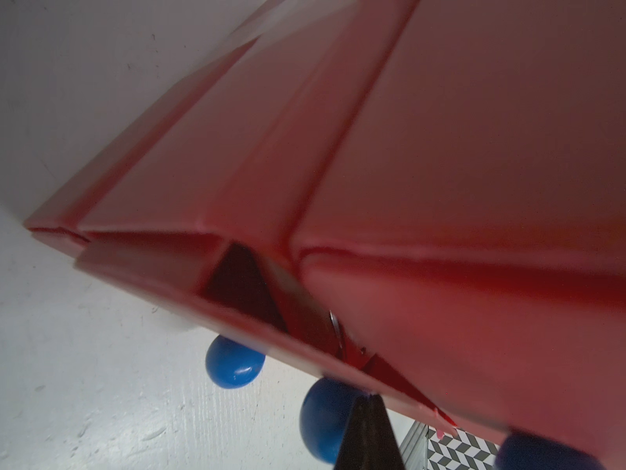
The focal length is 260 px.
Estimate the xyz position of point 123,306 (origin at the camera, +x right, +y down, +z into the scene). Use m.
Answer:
(-0.096, 0.035, 0.148)

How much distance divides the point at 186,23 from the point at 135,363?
17.8 centimetres

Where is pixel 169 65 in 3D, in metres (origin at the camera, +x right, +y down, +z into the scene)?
(-0.075, -0.085, 0.156)

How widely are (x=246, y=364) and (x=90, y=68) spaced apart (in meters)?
0.149

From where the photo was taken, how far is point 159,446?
16.3 cm

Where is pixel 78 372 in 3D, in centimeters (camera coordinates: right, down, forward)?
(-10.8, 6.0, 13.5)

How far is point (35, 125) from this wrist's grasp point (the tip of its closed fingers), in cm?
15.6

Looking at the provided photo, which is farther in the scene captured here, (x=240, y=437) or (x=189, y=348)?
(x=240, y=437)

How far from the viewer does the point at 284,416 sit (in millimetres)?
246

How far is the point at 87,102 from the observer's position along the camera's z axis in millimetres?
133

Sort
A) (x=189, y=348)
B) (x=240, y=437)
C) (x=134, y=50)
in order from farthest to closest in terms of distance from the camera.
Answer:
(x=240, y=437) > (x=189, y=348) > (x=134, y=50)

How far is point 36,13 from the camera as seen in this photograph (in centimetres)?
12.1

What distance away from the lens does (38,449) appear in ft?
0.414

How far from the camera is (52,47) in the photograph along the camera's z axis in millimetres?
125

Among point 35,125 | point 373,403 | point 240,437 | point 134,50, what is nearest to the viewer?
point 373,403

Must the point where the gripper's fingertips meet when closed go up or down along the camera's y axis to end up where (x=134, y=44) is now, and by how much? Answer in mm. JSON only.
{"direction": "up", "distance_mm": 141}

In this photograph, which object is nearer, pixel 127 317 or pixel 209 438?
pixel 127 317

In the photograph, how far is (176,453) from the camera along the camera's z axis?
0.562 ft

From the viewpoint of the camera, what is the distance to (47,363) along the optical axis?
12.7cm

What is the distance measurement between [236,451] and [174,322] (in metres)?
0.115

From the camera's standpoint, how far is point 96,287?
5.46 inches

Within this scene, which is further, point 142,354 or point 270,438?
point 270,438

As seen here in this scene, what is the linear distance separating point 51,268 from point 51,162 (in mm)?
41

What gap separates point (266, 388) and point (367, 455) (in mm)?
189

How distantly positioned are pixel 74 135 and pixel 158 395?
0.132 m

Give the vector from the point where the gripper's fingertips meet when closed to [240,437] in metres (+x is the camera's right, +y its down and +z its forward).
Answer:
(-0.068, 0.094, 0.117)
